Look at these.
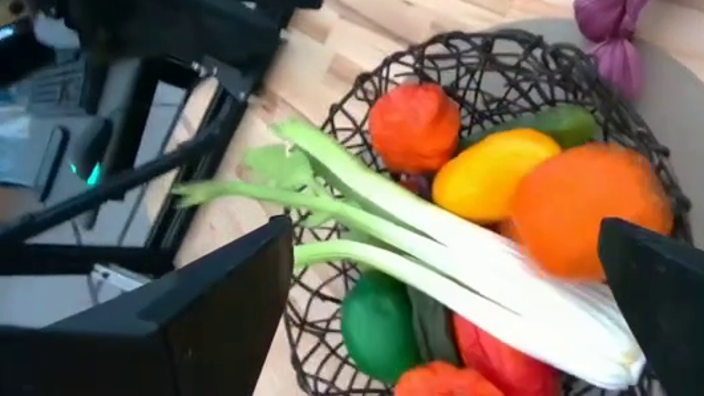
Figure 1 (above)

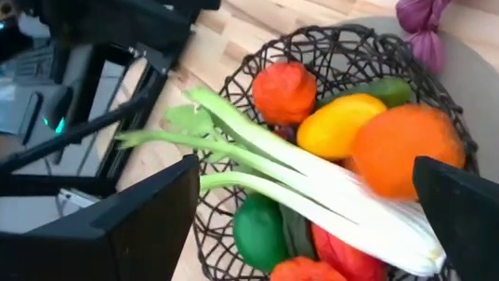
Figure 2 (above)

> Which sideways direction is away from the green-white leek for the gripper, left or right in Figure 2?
left
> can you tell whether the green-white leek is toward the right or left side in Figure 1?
right
